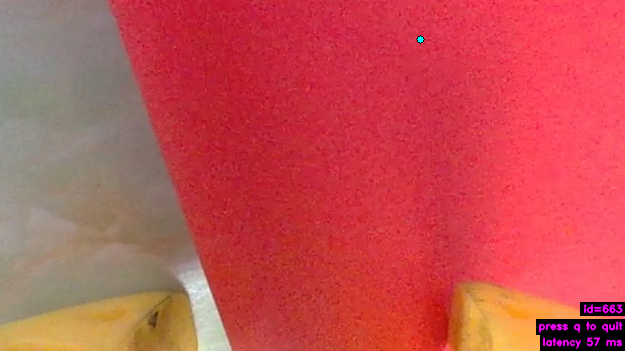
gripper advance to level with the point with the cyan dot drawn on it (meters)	0.008
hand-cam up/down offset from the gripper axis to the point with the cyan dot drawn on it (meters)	up: 0.039
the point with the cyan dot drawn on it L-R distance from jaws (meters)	right: 0.016
